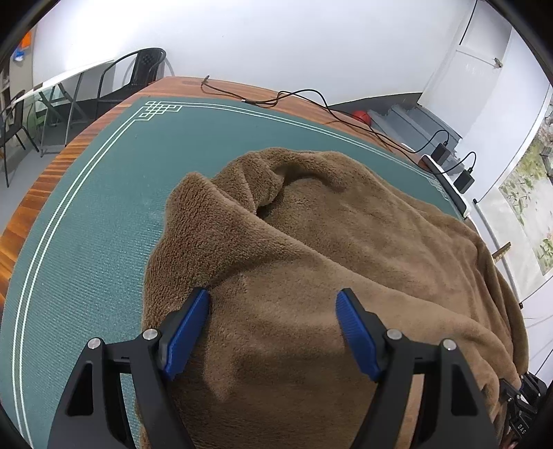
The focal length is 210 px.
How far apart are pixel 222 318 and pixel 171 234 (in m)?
0.051

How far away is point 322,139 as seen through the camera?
0.334 meters

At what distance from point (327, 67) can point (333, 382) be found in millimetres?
1939

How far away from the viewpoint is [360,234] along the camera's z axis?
0.185 meters

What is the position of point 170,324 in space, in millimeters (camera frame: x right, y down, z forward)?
(-41, 36, 74)

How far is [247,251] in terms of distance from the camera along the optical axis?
11.5 cm

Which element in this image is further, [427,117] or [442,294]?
[427,117]

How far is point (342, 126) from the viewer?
0.439 meters

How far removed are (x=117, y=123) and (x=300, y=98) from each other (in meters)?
0.460

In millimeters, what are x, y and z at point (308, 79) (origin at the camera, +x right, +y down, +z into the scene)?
(301, -1296, 1394)

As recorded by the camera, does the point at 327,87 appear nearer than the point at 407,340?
No

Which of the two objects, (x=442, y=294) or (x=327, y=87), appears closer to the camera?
(x=442, y=294)

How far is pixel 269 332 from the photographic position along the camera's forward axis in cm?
10.2

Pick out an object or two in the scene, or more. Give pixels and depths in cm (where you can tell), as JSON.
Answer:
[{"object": "mat", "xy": [104, 193], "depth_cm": 15.2}, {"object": "garment", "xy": [346, 249], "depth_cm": 17.1}, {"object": "wooden table", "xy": [41, 180]}]

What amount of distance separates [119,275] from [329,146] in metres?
0.340

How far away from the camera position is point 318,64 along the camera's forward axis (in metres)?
1.276

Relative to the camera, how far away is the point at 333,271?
13.4 centimetres

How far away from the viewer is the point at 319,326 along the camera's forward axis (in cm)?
10.8
